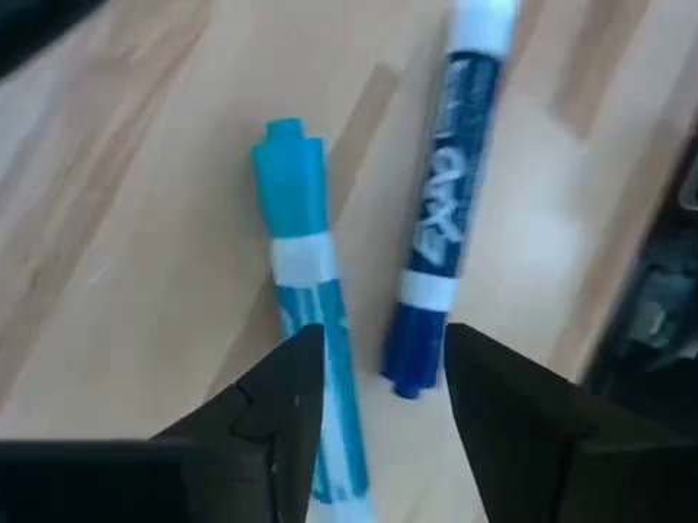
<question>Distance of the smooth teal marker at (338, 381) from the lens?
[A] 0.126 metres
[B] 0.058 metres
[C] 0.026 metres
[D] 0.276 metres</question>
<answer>A</answer>
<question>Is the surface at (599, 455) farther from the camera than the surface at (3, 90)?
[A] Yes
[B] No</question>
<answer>B</answer>
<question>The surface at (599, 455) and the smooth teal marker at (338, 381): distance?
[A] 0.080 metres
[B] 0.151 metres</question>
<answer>A</answer>
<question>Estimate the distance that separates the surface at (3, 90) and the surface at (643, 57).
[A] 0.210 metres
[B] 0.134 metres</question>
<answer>A</answer>
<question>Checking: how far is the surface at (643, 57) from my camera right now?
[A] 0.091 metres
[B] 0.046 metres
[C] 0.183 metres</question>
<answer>C</answer>
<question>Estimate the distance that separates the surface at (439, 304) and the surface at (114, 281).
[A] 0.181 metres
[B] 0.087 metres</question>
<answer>B</answer>
